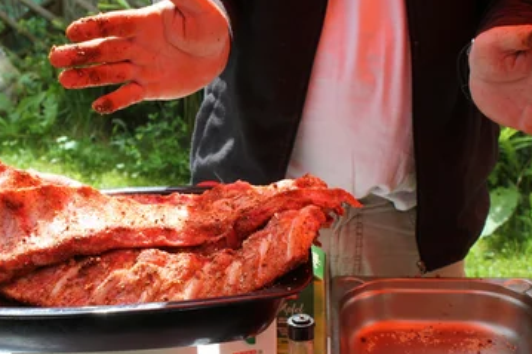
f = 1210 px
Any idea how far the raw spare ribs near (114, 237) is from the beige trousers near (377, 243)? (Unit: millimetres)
roughly 671 millimetres
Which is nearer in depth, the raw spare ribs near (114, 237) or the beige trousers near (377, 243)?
Should be the raw spare ribs.
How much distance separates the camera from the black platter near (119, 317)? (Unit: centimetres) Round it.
102 centimetres from the camera.
